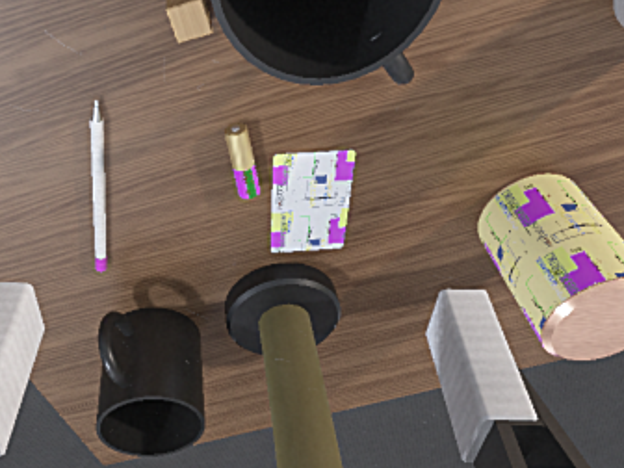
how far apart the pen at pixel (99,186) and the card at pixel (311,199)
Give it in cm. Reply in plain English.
The real-world distance between the pen at pixel (99,186) and the card at pixel (311,199) is approximately 14.2cm.
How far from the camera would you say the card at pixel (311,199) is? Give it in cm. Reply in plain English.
The z-distance from the camera to the card at pixel (311,199) is 42.7cm.
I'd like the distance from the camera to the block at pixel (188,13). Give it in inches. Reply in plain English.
The range from the camera to the block at pixel (188,13) is 12.1in.
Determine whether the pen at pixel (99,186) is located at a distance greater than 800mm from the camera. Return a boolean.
False
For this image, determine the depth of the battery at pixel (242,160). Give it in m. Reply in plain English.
Along the camera's viewing axis, the battery at pixel (242,160) is 0.379m out.
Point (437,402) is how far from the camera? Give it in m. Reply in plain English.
Seen from the camera, point (437,402) lies at a depth of 2.393m.
